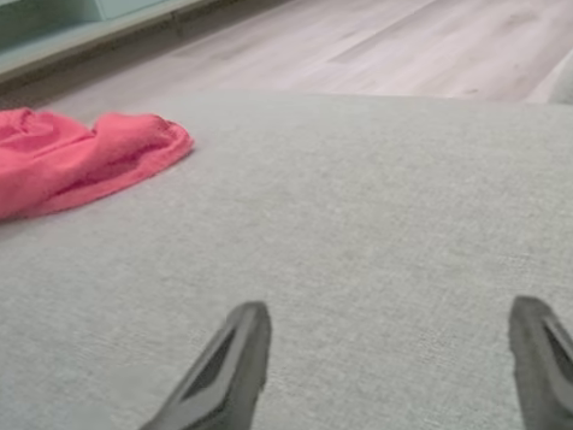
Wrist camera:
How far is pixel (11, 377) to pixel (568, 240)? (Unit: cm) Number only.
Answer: 24.1
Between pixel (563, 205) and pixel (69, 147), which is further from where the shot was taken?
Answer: pixel (69, 147)
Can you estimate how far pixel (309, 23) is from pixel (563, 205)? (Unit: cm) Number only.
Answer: 236.6
